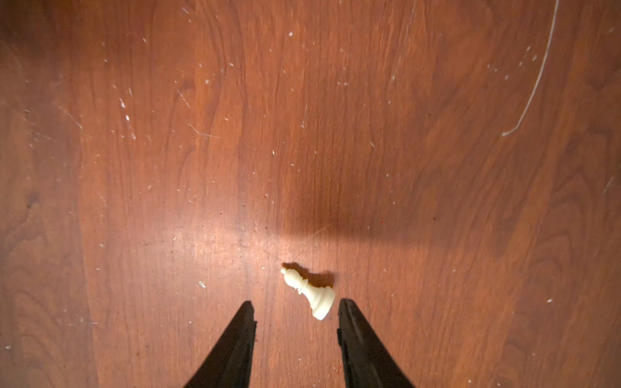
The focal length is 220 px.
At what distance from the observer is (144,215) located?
0.146 meters

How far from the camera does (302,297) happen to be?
0.152 metres

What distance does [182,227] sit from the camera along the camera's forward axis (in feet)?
0.479

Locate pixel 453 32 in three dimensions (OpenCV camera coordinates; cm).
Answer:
(8.3, -8.1, 11.9)

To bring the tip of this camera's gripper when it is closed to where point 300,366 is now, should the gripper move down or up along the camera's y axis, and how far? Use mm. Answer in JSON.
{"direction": "down", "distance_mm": 72}

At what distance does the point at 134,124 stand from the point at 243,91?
0.234 ft

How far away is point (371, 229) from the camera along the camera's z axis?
5.57 inches

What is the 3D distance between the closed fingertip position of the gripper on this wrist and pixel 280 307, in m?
0.066

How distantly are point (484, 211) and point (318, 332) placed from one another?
13.4 centimetres

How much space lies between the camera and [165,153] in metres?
0.138

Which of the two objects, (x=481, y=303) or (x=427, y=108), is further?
(x=481, y=303)

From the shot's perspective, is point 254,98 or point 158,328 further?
point 158,328

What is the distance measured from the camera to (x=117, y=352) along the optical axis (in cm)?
16.7

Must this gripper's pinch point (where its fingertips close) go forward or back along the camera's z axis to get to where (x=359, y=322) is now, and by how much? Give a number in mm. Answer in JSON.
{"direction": "back", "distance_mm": 17}

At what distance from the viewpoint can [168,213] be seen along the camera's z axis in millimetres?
145

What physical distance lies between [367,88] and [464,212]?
95mm

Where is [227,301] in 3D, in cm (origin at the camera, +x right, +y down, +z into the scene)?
(-5.2, 7.3, 15.5)

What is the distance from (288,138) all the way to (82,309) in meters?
0.192

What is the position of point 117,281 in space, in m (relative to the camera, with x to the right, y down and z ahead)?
(-0.131, 0.060, 0.156)

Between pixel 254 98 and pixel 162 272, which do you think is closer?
pixel 254 98

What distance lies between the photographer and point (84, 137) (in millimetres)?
138

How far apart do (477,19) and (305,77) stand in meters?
0.096

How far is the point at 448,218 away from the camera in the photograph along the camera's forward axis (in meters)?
0.139

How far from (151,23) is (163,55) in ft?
0.054

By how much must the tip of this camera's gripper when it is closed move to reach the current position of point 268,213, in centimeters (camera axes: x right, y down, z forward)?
(-2.2, -3.7, 4.7)
